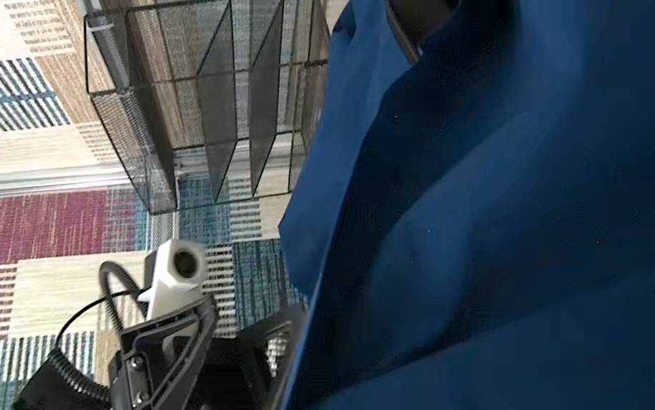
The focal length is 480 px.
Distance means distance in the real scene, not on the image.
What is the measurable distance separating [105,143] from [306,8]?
1.533ft

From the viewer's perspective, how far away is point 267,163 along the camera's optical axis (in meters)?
0.892

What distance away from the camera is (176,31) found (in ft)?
2.299

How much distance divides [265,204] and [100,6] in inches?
19.01

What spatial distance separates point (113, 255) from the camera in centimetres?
90.2

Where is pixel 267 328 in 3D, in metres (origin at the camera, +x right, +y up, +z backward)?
(-0.040, -0.075, -0.313)

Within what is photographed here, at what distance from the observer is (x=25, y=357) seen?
0.801 metres

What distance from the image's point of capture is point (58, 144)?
860 millimetres

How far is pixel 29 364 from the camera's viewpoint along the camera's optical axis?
0.797 metres

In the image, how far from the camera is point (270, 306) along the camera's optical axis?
892 mm

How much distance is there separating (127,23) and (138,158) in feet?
0.570

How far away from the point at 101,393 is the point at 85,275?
0.626m

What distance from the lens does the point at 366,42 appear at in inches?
16.09

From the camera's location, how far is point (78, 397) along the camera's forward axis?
1.062ft

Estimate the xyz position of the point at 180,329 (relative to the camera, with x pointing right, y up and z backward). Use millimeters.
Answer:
(-86, -68, -272)

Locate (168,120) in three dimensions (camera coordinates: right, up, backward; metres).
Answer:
(-0.289, 0.142, -0.847)
